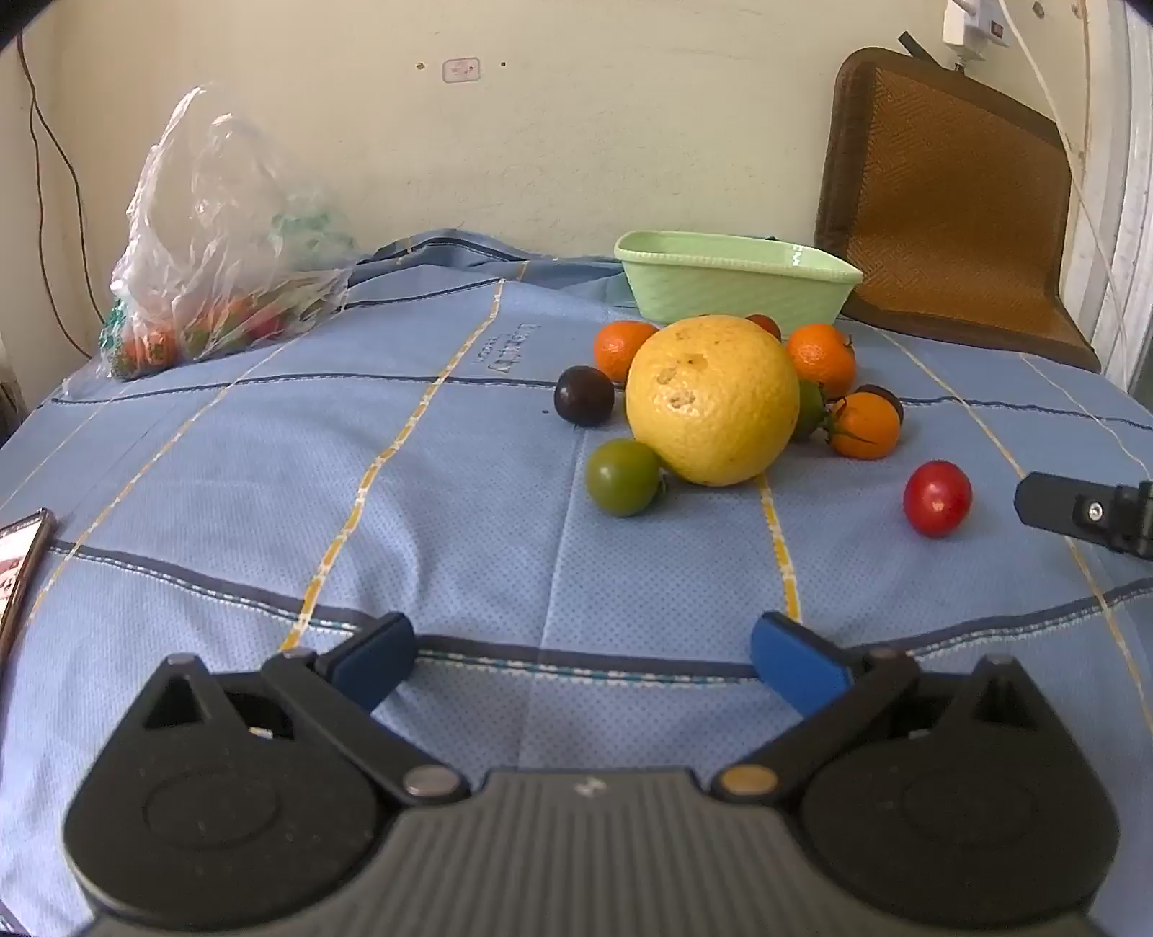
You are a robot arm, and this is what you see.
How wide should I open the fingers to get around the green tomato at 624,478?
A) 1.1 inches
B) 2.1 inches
A) 1.1 inches

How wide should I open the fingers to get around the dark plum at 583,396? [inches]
1.1 inches

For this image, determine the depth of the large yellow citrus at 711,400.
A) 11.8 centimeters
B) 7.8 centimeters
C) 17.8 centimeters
C) 17.8 centimeters

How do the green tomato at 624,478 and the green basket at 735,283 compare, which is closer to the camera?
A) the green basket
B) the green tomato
B) the green tomato

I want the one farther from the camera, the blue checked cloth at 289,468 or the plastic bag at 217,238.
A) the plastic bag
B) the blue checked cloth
A) the plastic bag

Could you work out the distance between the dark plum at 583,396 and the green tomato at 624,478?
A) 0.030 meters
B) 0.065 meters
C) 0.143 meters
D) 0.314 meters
B) 0.065 meters

